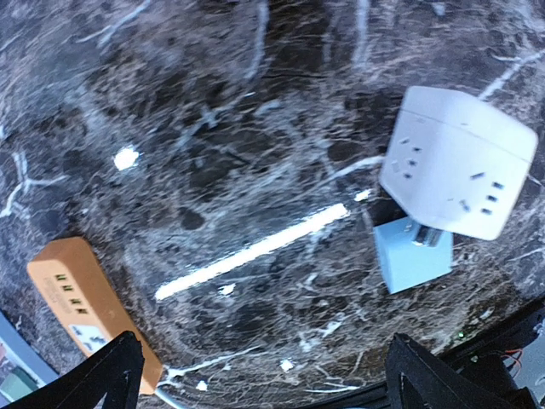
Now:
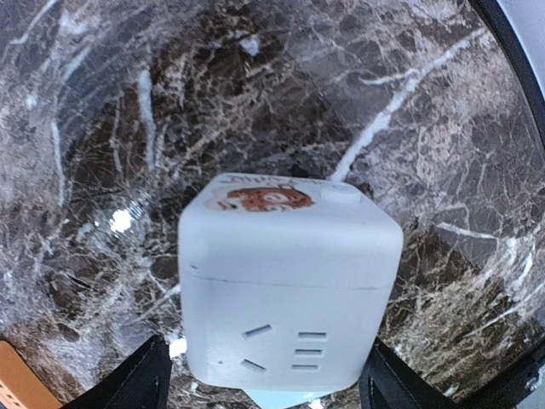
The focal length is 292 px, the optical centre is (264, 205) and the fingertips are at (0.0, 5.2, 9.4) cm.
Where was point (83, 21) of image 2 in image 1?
out of view
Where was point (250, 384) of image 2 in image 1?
[454, 223]
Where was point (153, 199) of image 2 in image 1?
[350, 91]
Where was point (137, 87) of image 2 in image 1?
[357, 3]
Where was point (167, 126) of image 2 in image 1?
[376, 40]
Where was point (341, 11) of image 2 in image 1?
[488, 7]
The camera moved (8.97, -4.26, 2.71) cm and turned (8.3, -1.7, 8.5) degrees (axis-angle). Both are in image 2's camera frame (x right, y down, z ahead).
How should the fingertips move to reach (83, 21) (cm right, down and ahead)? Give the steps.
Match in image 1: out of view, so can't triangulate
Depth: about 9.7 cm
Right of the camera: about -8.2 cm
Down from the camera: about -8.3 cm
Offset = (right, down, depth) - fingertips = (-8.2, -8.3, 9.7) - (0.0, 5.2, 9.4) = (-8.2, -13.5, 0.3) cm
Between the fingers? no
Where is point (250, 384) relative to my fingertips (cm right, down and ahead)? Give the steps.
Match in image 1: (454, 223)
Lens distortion: too large to triangulate
Depth: about 7.5 cm
Right of the camera: about -0.4 cm
Down from the camera: about 5.3 cm
Offset = (right, down, depth) - fingertips = (-0.4, 5.3, 7.5) - (0.0, 5.2, 9.4) = (-0.4, 0.1, -1.9) cm
Between the fingers? yes
